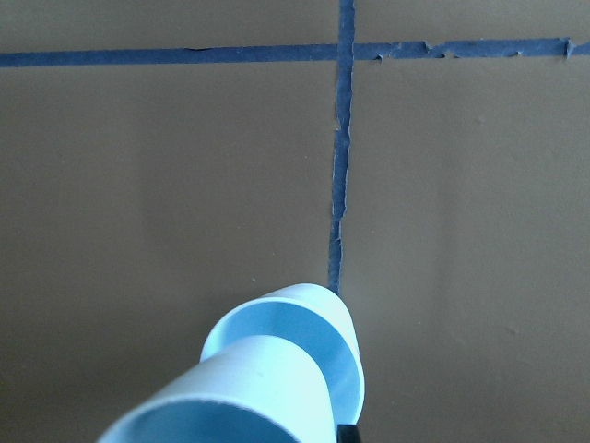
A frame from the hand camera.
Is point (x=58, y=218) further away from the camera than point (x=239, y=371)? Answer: Yes.
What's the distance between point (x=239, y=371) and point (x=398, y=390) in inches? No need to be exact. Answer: Straight line: 7 inches.
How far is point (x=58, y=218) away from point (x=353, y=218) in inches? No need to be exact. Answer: 8 inches or so.
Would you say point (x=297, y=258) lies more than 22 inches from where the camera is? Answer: No.
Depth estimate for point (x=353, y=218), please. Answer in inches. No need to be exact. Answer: I'd say 11 inches.
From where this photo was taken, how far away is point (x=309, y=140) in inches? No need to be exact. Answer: Maybe 11 inches.
